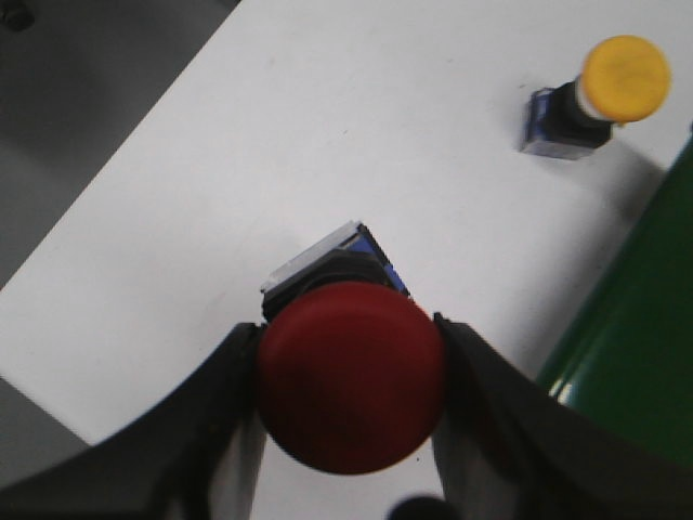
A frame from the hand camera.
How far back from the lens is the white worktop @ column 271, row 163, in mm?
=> Measured from the camera, the white worktop @ column 271, row 163 is 293 mm away.
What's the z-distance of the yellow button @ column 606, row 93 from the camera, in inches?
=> The z-distance from the camera to the yellow button @ column 606, row 93 is 8.9 in.
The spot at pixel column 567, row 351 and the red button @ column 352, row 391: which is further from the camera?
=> Comparing the spot at pixel column 567, row 351 with the red button @ column 352, row 391, the object at greater depth is the spot at pixel column 567, row 351.
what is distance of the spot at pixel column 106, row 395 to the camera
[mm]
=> The spot at pixel column 106, row 395 sits 274 mm from the camera.
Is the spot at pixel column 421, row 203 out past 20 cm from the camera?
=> yes
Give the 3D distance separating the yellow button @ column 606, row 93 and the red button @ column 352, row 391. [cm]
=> The red button @ column 352, row 391 lies at a distance from the yellow button @ column 606, row 93 of about 18.8 cm.
